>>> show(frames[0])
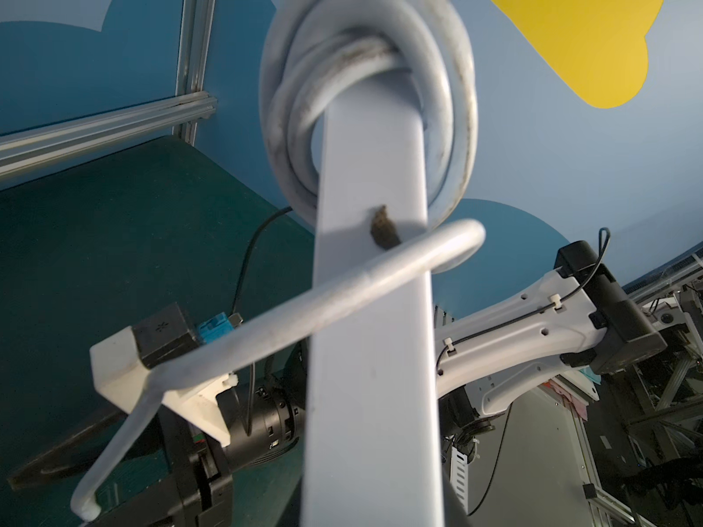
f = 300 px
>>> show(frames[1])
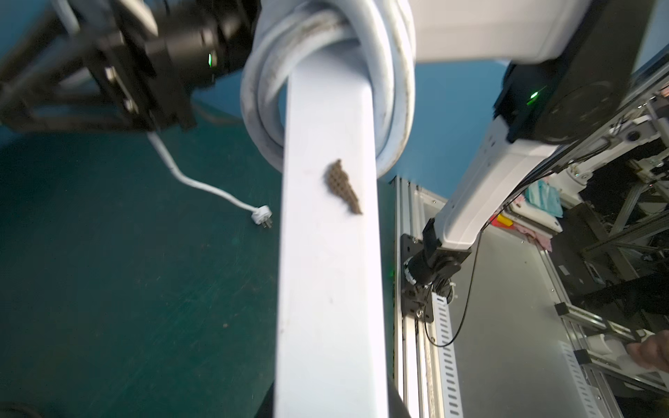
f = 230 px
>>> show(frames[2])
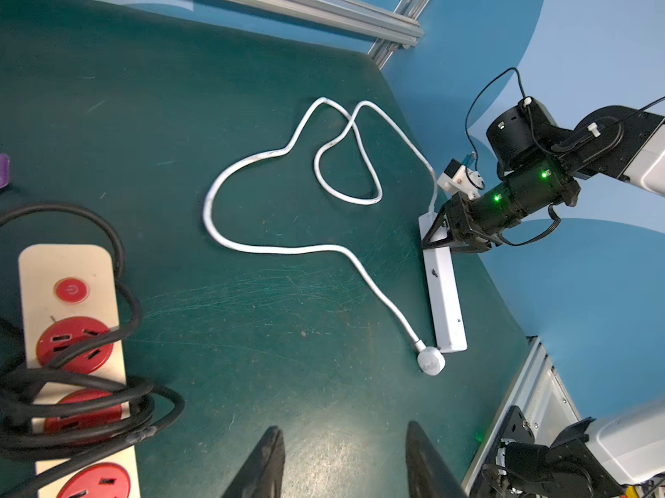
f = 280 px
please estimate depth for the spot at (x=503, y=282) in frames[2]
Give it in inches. 24.3 in
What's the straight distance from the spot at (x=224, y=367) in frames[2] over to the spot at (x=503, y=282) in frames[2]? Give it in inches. 23.9 in
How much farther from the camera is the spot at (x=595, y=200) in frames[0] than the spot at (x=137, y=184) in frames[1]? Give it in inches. 6.1 in
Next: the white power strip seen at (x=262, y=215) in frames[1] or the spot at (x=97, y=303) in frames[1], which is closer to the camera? The spot at (x=97, y=303) in frames[1]
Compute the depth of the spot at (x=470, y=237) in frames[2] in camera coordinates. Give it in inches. 15.5 in
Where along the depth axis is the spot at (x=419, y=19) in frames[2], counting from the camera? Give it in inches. 23.2 in
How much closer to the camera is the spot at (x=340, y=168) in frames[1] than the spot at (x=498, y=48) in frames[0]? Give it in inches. 16.6 in
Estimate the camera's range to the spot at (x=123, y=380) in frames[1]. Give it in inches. 10.8 in
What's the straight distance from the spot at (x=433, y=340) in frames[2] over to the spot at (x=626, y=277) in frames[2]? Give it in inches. 15.0 in
